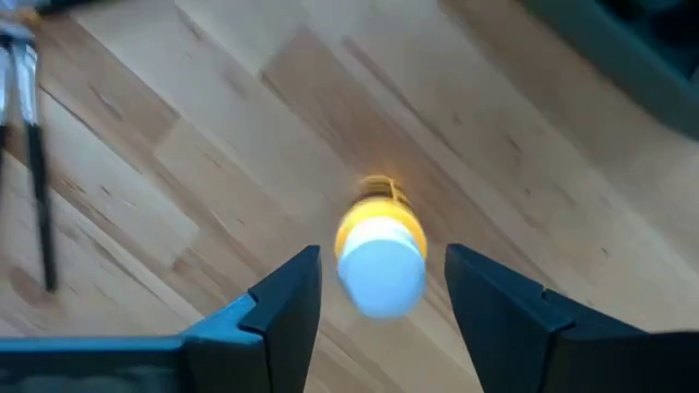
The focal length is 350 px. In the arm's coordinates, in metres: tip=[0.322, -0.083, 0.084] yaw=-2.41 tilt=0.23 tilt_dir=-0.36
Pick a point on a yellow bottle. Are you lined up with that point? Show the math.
Yellow bottle: at (379, 240)
Spot straight below the gripper: (391, 256)
Gap right in the image ≈ -0.003 m
Gap up in the image ≈ 0.005 m
Image right, in the arm's axes = (cos(yaw), sin(yaw)) = (cos(-2.41), sin(-2.41)) = (-0.744, -0.668)
Image up, in the arm's axes = (-sin(yaw), cos(yaw)) = (0.668, -0.744)
Move = gap right × image right + gap up × image up = -0.003 × (-0.744, -0.668) + 0.005 × (0.668, -0.744) = (0.006, -0.002) m
New position = tip + move = (0.322, -0.083) + (0.006, -0.002) = (0.328, -0.085) m
Length of the move = √(0.006² + (-0.002)²) = 0.006 m
Lined up (within 0.02 m)? 0.006 < 0.02, so yes
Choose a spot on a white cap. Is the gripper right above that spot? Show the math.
White cap: at (382, 262)
Spot straight below the gripper: (391, 256)
Gap right in the image ≈ -0.002 m
Gap up in the image ≈ -0.001 m
Image right, in the arm's axes = (cos(yaw), sin(yaw)) = (cos(-2.41), sin(-2.41)) = (-0.744, -0.668)
Image up, in the arm's axes = (-sin(yaw), cos(yaw)) = (0.668, -0.744)
Move = gap right × image right + gap up × image up = -0.002 × (-0.744, -0.668) + (-0.001) × (0.668, -0.744) = (0.001, 0.002) m
New position = tip + move = (0.322, -0.083) + (0.001, 0.002) = (0.323, -0.081) m
Length of the move = √(0.001² + 0.002²) = 0.002 m
Lined up (within 0.02 m)? 0.002 < 0.02, so yes
